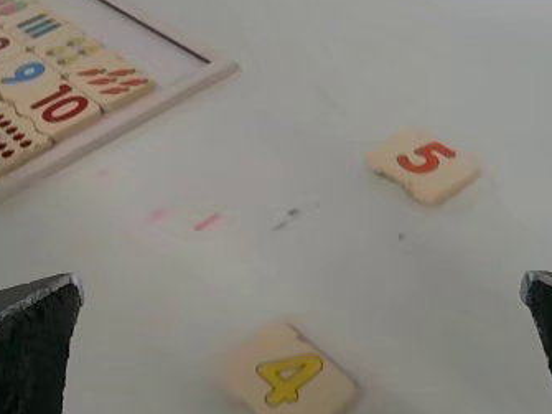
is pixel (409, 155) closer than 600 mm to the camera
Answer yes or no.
Yes.
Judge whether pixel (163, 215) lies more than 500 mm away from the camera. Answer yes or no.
No.
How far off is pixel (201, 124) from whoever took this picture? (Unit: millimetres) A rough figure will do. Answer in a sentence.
It's roughly 275 mm from the lens.
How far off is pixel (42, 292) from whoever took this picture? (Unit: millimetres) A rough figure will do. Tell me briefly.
Maybe 88 mm.
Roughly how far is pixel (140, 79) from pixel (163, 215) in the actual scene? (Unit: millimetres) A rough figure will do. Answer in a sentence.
That's roughly 85 mm.
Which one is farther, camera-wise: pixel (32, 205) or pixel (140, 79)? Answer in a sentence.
Pixel (140, 79) sits farther back.
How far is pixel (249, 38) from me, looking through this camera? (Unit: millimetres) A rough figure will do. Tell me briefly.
319 mm, roughly.
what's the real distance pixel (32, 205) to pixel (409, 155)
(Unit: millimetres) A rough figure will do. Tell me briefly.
Around 147 mm.
